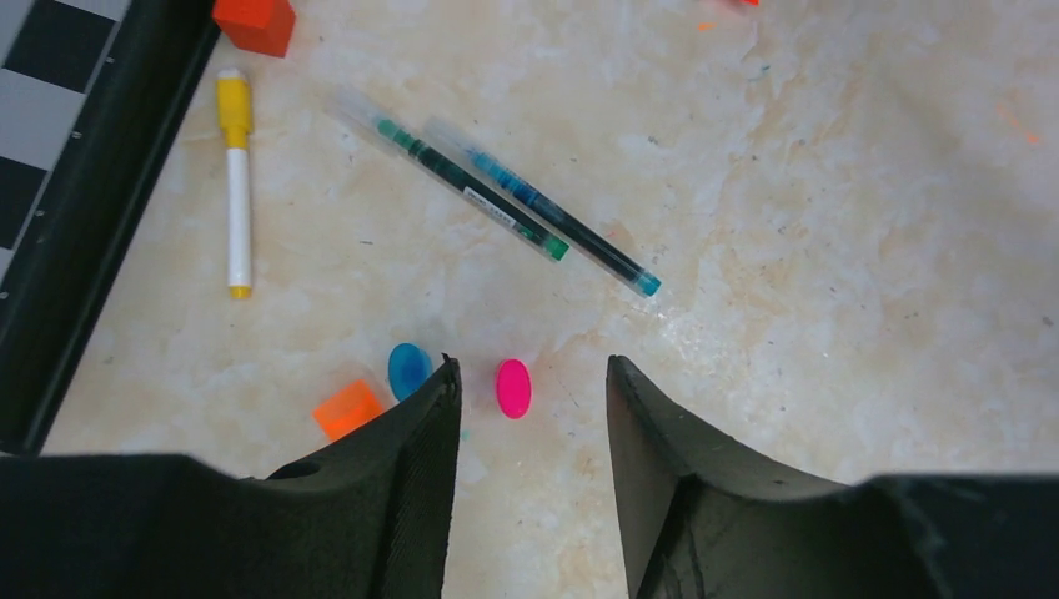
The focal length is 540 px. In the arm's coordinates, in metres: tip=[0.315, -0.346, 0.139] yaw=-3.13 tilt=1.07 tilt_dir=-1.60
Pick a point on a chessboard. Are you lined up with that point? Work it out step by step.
Chessboard: pixel (104, 56)
Spot straight below the gripper: (524, 383)
Error right in the image ≈ -0.181 m
Error up in the image ≈ 0.137 m
Image right, in the arm's axes = (cos(yaw), sin(yaw)) = (cos(-3.13), sin(-3.13)) = (-1.000, -0.012)
Image up, in the arm's axes = (-sin(yaw), cos(yaw)) = (0.012, -1.000)
Move = error right · image right + error up · image up = -0.181 · (-1.000, -0.012) + 0.137 · (0.012, -1.000) = (0.183, -0.135) m
New position = tip + move = (0.315, -0.346) + (0.183, -0.135) = (0.498, -0.481) m
Distance to move = √(0.183² + (-0.135)²) = 0.227 m
Lined up (within 0.02 m)? 0.227 ≥ 0.02, so no
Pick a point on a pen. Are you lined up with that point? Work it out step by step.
Pen: pixel (359, 111)
Spot straight below the gripper: (524, 383)
Error right in the image ≈ -0.082 m
Error up in the image ≈ 0.135 m
Image right, in the arm's axes = (cos(yaw), sin(yaw)) = (cos(-3.13), sin(-3.13)) = (-1.000, -0.012)
Image up, in the arm's axes = (-sin(yaw), cos(yaw)) = (0.012, -1.000)
Move = error right · image right + error up · image up = -0.082 · (-1.000, -0.012) + 0.135 · (0.012, -1.000) = (0.084, -0.134) m
New position = tip + move = (0.315, -0.346) + (0.084, -0.134) = (0.399, -0.480) m
Distance to move = √(0.084² + (-0.134)²) = 0.158 m
Lined up (within 0.02 m)? 0.158 ≥ 0.02, so no
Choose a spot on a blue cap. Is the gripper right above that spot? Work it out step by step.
Blue cap: pixel (410, 361)
Spot straight below the gripper: (524, 383)
Error right in the image ≈ -0.049 m
Error up in the image ≈ 0.010 m
Image right, in the arm's axes = (cos(yaw), sin(yaw)) = (cos(-3.13), sin(-3.13)) = (-1.000, -0.012)
Image up, in the arm's axes = (-sin(yaw), cos(yaw)) = (0.012, -1.000)
Move = error right · image right + error up · image up = -0.049 · (-1.000, -0.012) + 0.010 · (0.012, -1.000) = (0.049, -0.009) m
New position = tip + move = (0.315, -0.346) + (0.049, -0.009) = (0.364, -0.355) m
Distance to move = √(0.049² + (-0.009)²) = 0.050 m
Lined up (within 0.02 m)? 0.050 ≥ 0.02, so no
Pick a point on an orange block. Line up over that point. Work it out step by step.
Orange block: pixel (255, 38)
Spot straight below the gripper: (524, 383)
Error right in the image ≈ -0.131 m
Error up in the image ≈ 0.166 m
Image right, in the arm's axes = (cos(yaw), sin(yaw)) = (cos(-3.13), sin(-3.13)) = (-1.000, -0.012)
Image up, in the arm's axes = (-sin(yaw), cos(yaw)) = (0.012, -1.000)
Move = error right · image right + error up · image up = -0.131 · (-1.000, -0.012) + 0.166 · (0.012, -1.000) = (0.133, -0.164) m
New position = tip + move = (0.315, -0.346) + (0.133, -0.164) = (0.448, -0.510) m
Distance to move = √(0.133² + (-0.164)²) = 0.211 m
Lined up before the move (within 0.02 m)? 0.211 ≥ 0.02, so no
